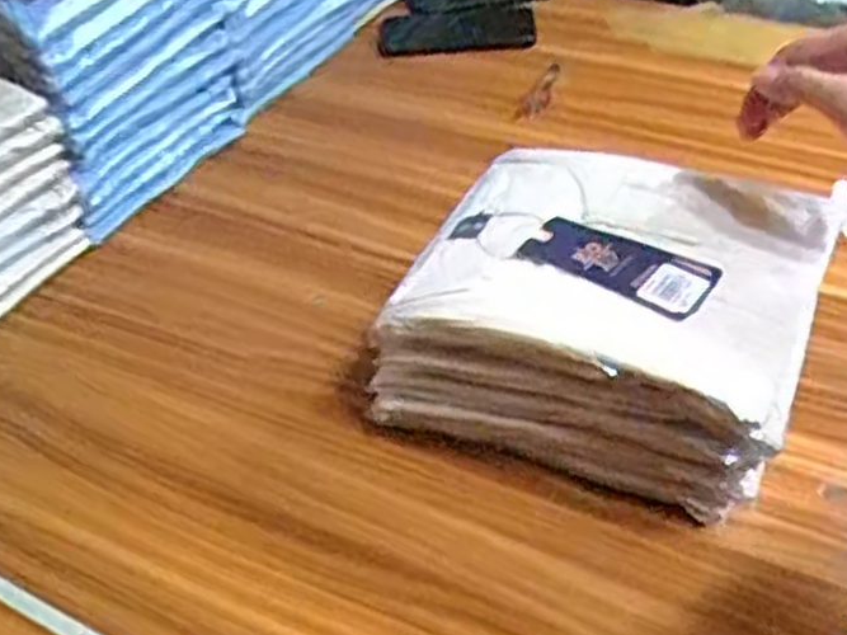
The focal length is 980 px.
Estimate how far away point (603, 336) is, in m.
0.606
